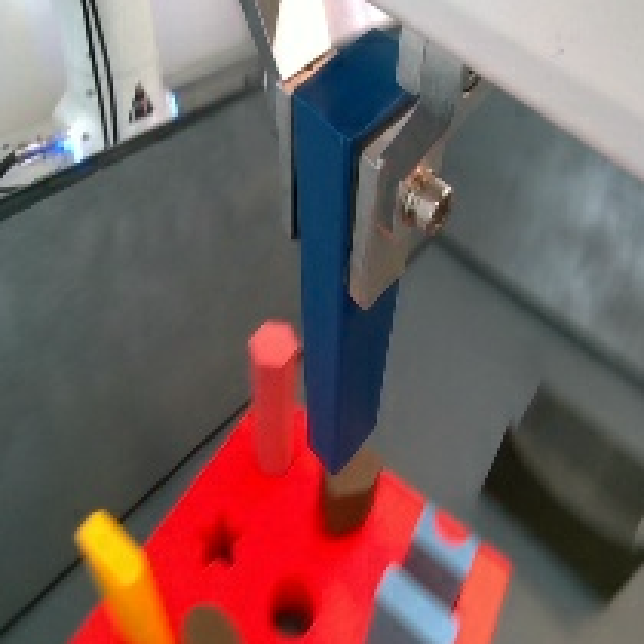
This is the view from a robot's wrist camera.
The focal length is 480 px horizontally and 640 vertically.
[request] Relative to the camera, is the red board at pixel 237,544 nearer than point 203,311? Yes or no?
[reply] Yes
[request] 0.2m — is point 179,127 closer than that to the camera? Yes or no?
[reply] No
[request] Of point 593,510 and point 341,575, which has the smaller depth?
[reply] Point 341,575
[request] What's the z-distance of point 176,636 from the camera? No need to be exact.
[reply] 0.31m
[request] Need depth of point 409,139 from the camera. No need to be exact.
[reply] 0.11m
